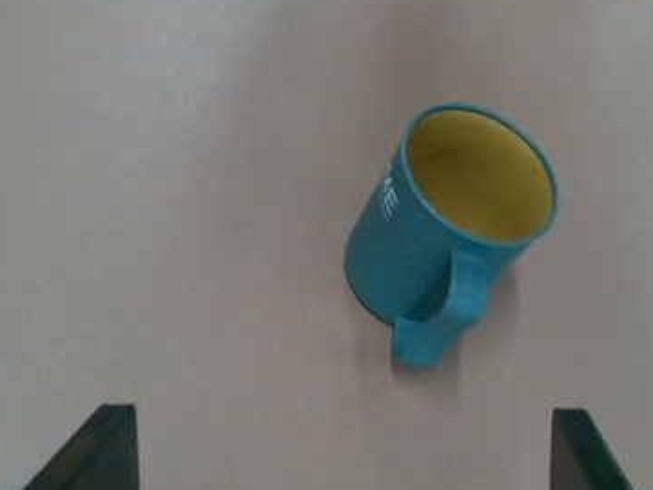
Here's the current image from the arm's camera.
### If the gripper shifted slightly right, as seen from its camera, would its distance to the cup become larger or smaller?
Smaller.

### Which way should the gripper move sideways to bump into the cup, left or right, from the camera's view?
Right.

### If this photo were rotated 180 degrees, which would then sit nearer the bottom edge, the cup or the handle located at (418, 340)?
The cup.

